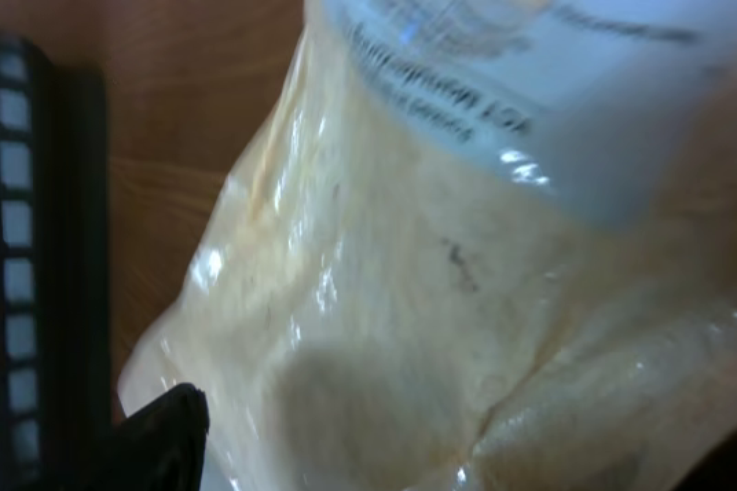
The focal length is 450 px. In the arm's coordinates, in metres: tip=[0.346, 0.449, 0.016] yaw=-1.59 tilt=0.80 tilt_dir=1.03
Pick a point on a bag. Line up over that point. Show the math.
Bag: pixel (497, 310)
Spot straight below the gripper: (452, 375)
Offset right in the picture ≈ 0.012 m
Offset up in the picture ≈ 0.018 m
Picture right, in the arm's axes = (cos(yaw), sin(yaw)) = (cos(-1.59), sin(-1.59)) = (-0.019, -1.000)
Picture up, in the arm's axes = (-sin(yaw), cos(yaw)) = (1.000, -0.019)
Move = offset right × picture right + offset up × picture up = 0.012 × (-0.019, -1.000) + 0.018 × (1.000, -0.019) = (0.018, -0.012) m
New position = tip + move = (0.346, 0.449) + (0.018, -0.012) = (0.364, 0.437) m
Length of the move = √(0.018² + (-0.012)²) = 0.022 m
Lined up already (within 0.02 m)? 0.022 ≥ 0.02, so no
